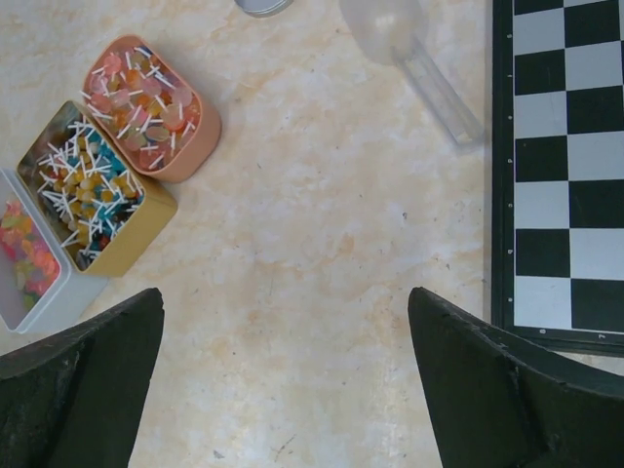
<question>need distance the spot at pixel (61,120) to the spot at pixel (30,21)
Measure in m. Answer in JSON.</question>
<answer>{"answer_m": 0.256}</answer>
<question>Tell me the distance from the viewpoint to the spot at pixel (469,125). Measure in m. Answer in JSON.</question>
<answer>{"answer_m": 0.368}</answer>
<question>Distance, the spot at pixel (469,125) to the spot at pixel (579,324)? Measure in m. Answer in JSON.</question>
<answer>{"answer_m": 0.179}</answer>
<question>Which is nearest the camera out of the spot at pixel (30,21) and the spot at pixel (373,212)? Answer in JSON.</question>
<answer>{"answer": "spot at pixel (373,212)"}</answer>
